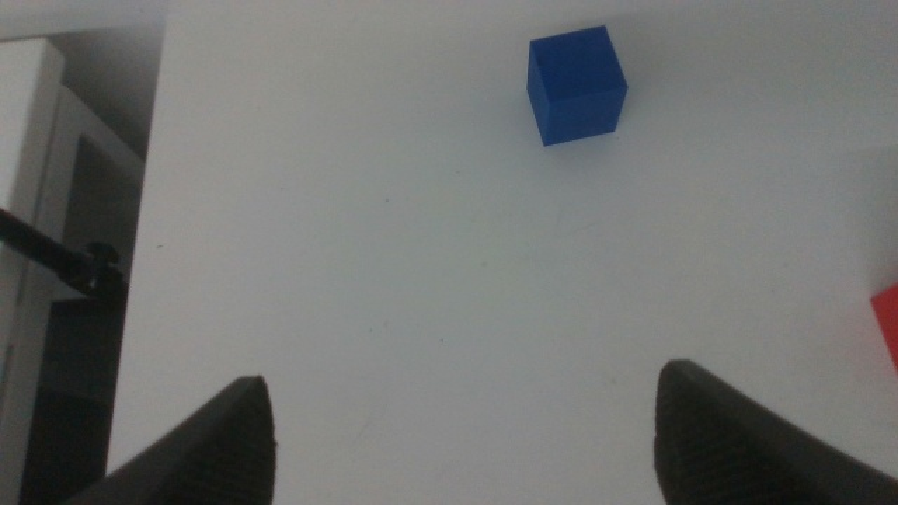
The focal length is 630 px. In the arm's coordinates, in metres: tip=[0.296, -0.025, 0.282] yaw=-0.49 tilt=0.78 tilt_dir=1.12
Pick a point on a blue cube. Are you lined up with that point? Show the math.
Blue cube: pixel (575, 75)
Going straight down, the gripper lands at: (481, 493)
Error right in the picture ≈ 0.071 m
Error up in the picture ≈ 0.242 m
Picture right, in the arm's axes = (cos(yaw), sin(yaw)) = (cos(-0.49), sin(-0.49)) = (0.882, -0.471)
Picture up, in the arm's axes = (-sin(yaw), cos(yaw)) = (0.471, 0.882)
Move = error right · picture right + error up · picture up = 0.071 · (0.882, -0.471) + 0.242 · (0.471, 0.882) = (0.177, 0.180) m
Target = tip + move = (0.296, -0.025) + (0.177, 0.180) = (0.473, 0.155) m
Length of the move = √(0.177² + 0.180²) = 0.252 m
Lined up (within 0.02 m)? 0.252 ≥ 0.02, so no
